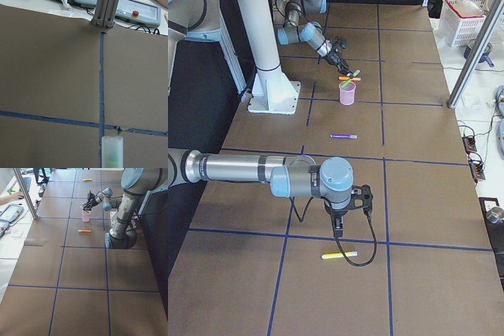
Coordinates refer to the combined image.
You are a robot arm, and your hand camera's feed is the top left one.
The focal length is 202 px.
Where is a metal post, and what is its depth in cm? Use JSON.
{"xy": [103, 6], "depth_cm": 59.1}
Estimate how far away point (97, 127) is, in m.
0.377
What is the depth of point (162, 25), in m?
1.008
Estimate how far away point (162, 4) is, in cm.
115.4
